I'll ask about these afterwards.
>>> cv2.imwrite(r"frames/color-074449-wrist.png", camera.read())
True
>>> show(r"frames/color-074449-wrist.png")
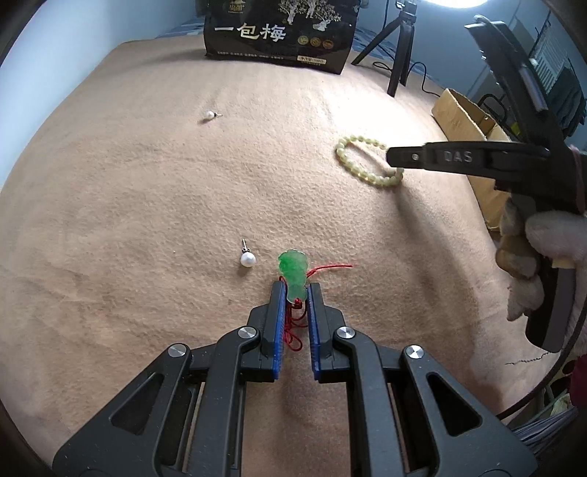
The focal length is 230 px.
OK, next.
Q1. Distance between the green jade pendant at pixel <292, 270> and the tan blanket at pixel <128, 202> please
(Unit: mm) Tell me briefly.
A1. approx 129 millimetres

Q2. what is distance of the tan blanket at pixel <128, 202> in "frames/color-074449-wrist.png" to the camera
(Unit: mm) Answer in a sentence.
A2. That's 134 millimetres.

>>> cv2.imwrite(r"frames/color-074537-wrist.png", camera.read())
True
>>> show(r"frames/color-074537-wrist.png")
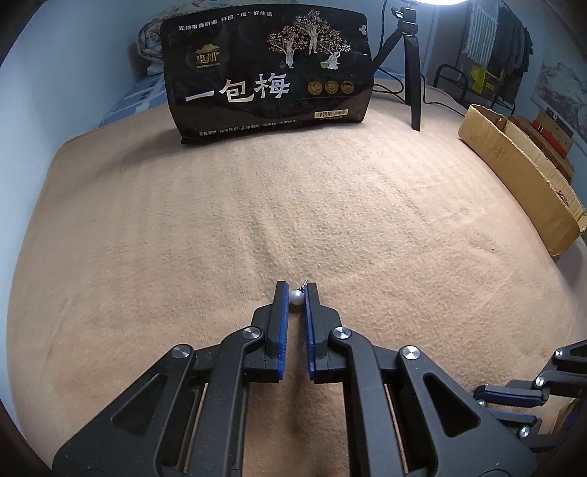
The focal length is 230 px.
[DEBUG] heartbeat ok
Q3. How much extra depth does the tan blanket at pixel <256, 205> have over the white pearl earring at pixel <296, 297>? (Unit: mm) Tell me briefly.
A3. 45 millimetres more distance.

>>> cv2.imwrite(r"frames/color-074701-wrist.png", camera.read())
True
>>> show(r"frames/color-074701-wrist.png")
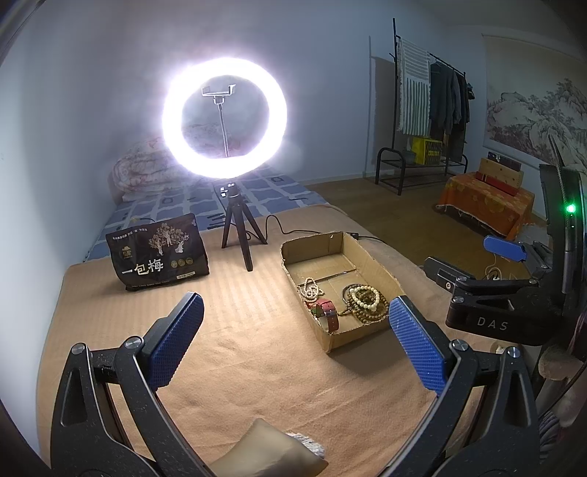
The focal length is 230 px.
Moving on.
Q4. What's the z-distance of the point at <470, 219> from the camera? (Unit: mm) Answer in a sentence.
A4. It's roughly 1320 millimetres from the lens.

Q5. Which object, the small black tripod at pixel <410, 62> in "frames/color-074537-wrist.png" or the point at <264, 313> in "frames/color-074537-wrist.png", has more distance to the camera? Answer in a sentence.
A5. The small black tripod at pixel <410, 62> in "frames/color-074537-wrist.png" is more distant.

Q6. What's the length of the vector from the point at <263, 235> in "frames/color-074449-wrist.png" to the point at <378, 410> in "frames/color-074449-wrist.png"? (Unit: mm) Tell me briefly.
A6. 118 millimetres

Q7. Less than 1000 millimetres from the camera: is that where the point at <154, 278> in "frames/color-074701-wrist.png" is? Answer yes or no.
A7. yes

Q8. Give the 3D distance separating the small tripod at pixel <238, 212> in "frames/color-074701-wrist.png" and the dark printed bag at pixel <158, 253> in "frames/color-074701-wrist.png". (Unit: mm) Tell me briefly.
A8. About 213 millimetres.

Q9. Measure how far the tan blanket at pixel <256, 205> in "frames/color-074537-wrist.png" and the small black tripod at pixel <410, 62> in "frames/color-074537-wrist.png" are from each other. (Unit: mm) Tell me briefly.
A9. ~313 millimetres

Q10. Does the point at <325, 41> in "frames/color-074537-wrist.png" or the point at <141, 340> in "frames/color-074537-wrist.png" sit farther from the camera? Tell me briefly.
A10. Probably the point at <325, 41> in "frames/color-074537-wrist.png".

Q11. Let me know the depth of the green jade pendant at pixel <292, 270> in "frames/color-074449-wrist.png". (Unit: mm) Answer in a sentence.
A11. It's about 125 millimetres away.

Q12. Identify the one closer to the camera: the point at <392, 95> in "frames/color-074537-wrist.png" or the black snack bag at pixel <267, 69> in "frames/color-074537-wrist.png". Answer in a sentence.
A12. That's the black snack bag at pixel <267, 69> in "frames/color-074537-wrist.png".

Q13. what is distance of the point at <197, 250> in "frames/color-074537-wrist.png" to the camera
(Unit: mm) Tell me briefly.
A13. Roughly 141 millimetres from the viewpoint.

